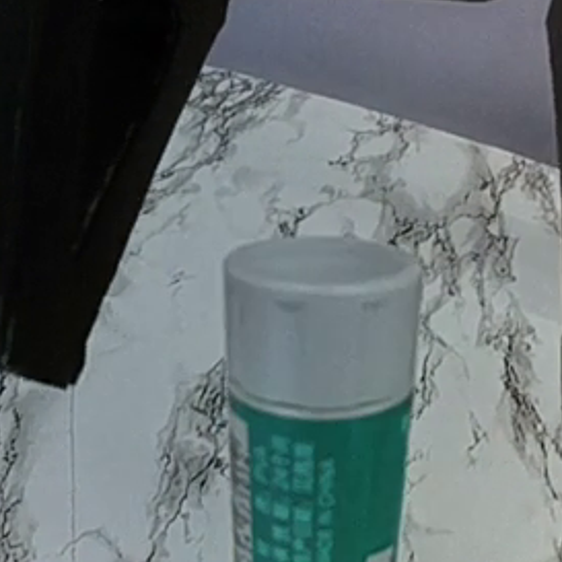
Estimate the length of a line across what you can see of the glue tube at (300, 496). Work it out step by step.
Physical size ≈ 1.7 cm
Edge pixels: (233, 496), (402, 496)
Size in pixels = 402 − 233 = 169 px
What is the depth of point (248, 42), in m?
0.637
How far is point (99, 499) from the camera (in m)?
0.317
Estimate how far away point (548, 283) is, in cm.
47.0
